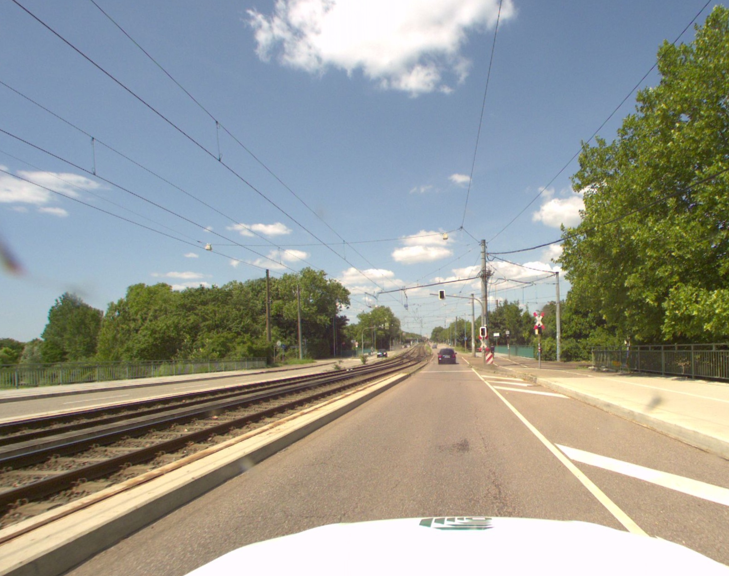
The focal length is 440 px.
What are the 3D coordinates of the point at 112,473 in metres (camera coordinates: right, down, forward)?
(-2.94, 2.21, 5.73)

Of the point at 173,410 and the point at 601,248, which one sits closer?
the point at 173,410

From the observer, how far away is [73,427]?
368 inches

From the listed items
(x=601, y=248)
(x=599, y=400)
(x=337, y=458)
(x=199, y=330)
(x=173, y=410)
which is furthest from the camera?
(x=199, y=330)

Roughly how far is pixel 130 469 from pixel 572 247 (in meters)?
18.9

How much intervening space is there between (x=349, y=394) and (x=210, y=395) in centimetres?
574

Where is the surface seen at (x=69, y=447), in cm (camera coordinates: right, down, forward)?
(-427, 239, 732)

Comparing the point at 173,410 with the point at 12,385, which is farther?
the point at 12,385

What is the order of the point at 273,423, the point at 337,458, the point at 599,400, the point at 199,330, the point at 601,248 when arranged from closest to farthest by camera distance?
the point at 337,458 < the point at 273,423 < the point at 599,400 < the point at 601,248 < the point at 199,330

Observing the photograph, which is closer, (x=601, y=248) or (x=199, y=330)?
(x=601, y=248)

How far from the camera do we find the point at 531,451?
6023 millimetres

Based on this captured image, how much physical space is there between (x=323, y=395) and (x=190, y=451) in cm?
752

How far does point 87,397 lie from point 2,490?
16194 mm

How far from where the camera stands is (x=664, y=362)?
50.7ft

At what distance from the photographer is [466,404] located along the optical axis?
1183cm

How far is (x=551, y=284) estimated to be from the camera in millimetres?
40102

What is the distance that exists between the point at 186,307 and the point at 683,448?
59.5 m

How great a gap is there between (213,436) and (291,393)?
26.6 ft

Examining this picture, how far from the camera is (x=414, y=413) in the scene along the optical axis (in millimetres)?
10415

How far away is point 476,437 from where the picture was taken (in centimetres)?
732

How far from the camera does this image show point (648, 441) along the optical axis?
613 centimetres

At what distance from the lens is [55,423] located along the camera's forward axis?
10.8 metres

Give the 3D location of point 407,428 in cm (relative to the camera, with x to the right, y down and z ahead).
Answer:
(85, 274, 853)
